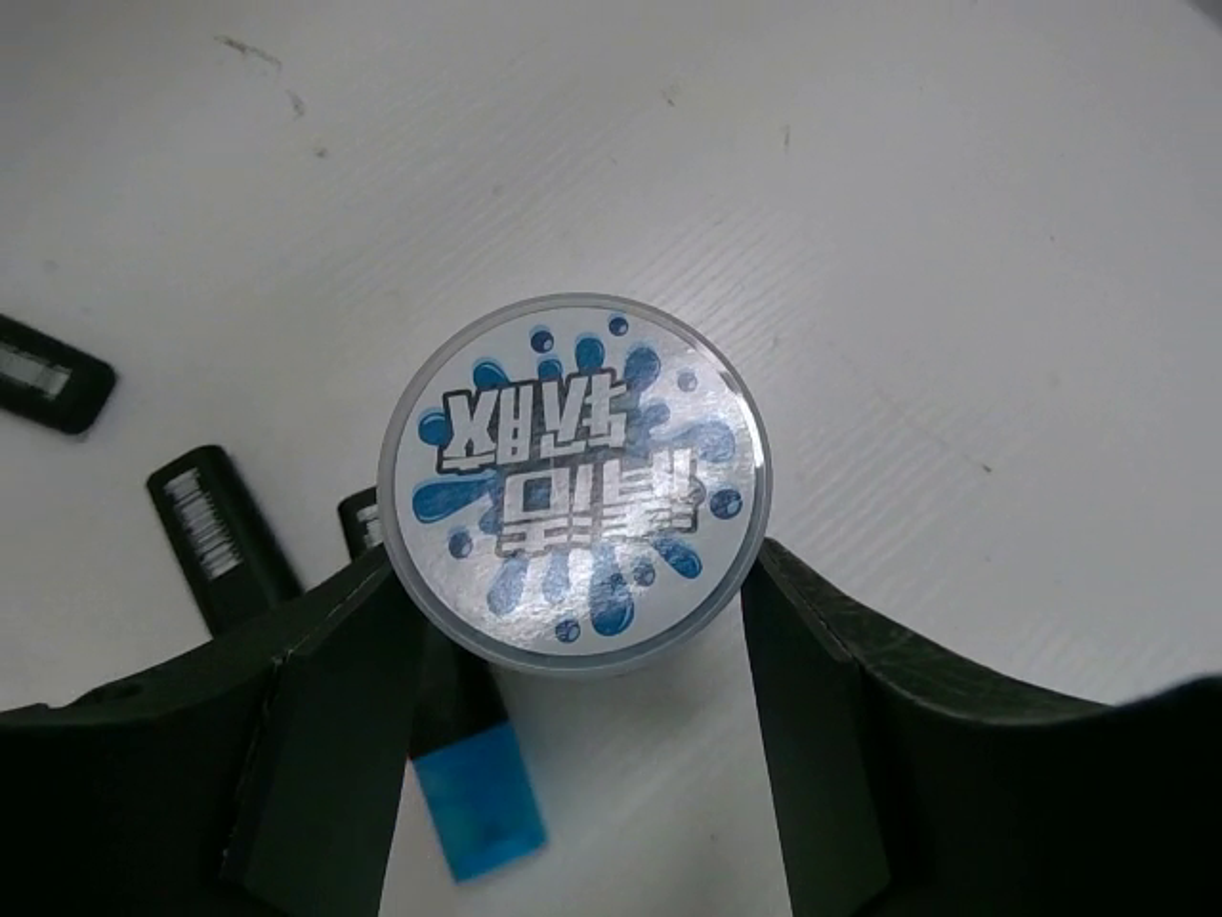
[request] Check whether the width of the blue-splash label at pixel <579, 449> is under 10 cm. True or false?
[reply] true
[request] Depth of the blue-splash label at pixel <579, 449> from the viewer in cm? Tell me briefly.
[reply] About 12.3 cm.
